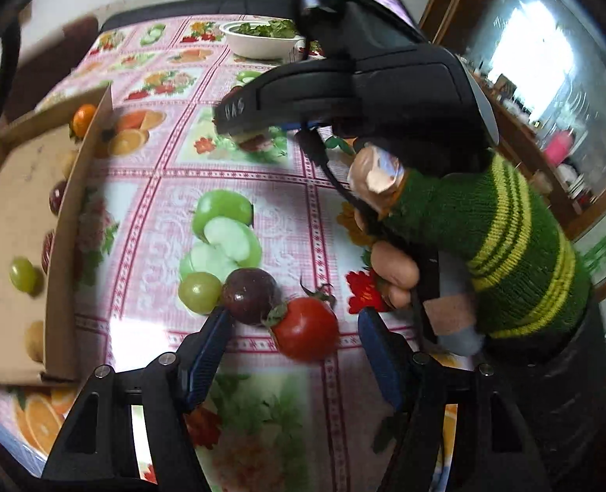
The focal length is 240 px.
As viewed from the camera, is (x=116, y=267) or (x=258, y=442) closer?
(x=258, y=442)

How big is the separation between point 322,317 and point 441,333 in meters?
0.061

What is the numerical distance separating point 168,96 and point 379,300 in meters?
0.309

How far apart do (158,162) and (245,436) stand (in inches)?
7.90

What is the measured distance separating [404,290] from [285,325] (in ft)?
0.202

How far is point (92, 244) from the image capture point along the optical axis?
0.382ft

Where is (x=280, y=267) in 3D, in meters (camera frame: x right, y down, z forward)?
(-0.013, 0.013, 0.144)

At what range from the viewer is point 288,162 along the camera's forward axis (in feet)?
0.634

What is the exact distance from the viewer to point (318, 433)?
0.314 ft

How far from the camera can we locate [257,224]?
15.6 cm

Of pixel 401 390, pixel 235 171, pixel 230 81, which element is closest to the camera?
pixel 401 390

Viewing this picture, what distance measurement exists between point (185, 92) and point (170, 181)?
0.163 metres

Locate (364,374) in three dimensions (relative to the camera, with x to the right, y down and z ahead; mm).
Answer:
(35, 72, 119)

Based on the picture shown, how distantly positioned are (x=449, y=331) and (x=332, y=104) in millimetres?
109

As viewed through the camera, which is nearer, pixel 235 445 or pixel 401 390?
pixel 401 390

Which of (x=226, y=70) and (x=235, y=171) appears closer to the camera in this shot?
(x=235, y=171)

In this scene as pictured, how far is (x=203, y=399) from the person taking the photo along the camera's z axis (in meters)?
0.068

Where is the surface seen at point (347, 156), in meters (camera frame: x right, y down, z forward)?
(0.043, -0.086, 0.218)

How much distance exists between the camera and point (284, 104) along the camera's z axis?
0.071 meters

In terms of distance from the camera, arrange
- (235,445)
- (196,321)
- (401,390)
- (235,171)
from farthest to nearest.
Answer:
(235,171) > (196,321) > (235,445) > (401,390)

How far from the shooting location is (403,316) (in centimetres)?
14.3

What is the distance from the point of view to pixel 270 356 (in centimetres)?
11.5

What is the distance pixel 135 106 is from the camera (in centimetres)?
19.7
